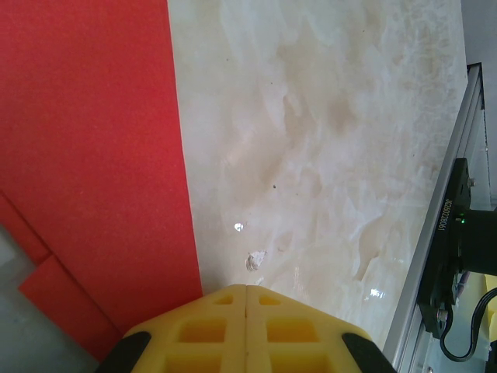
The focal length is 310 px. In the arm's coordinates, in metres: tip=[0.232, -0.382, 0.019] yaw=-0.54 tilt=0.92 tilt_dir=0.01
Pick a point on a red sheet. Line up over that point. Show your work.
Red sheet: at (92, 167)
Spot straight below the gripper: (230, 295)
Gap right in the image: about -0.043 m
Gap up in the image: about 0.039 m
Image right, in the arm's axes = (cos(yaw), sin(yaw)) = (cos(-0.54), sin(-0.54)) = (0.858, -0.514)
Image up, in the arm's axes = (-sin(yaw), cos(yaw)) = (0.514, 0.858)
Move = gap right * image right + gap up * image up = -0.043 * (0.858, -0.514) + 0.039 * (0.514, 0.858) = (-0.017, 0.056) m
Target = tip + move = (0.232, -0.382) + (-0.017, 0.056) = (0.215, -0.326) m
Length of the move = sqrt((-0.017)^2 + 0.056^2) = 0.059 m
Lined up already (within 0.02 m)? 0.059 >= 0.02, so no
